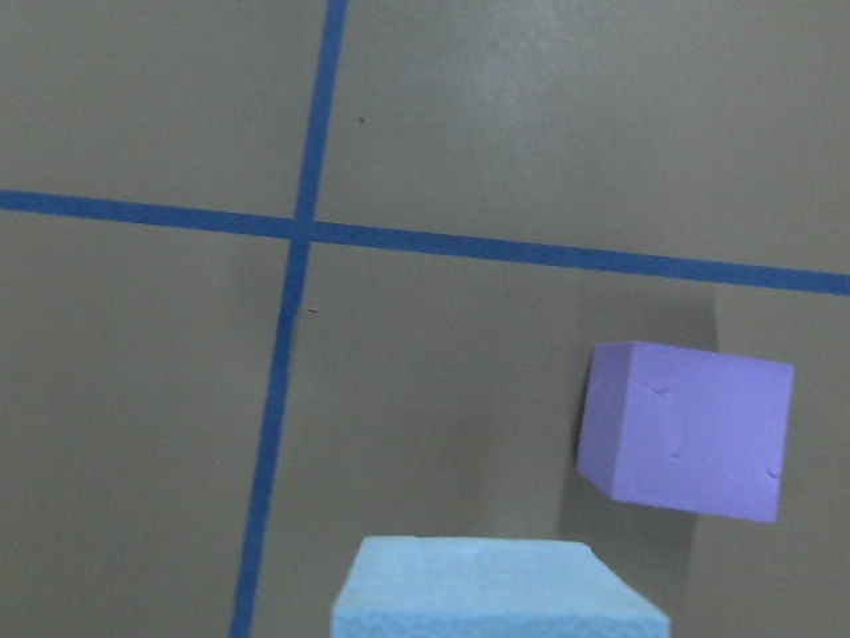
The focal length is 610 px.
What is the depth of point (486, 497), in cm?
27.7
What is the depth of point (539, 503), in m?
0.277
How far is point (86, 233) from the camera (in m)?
0.289
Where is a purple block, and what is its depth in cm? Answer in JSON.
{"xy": [683, 428], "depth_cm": 21.9}
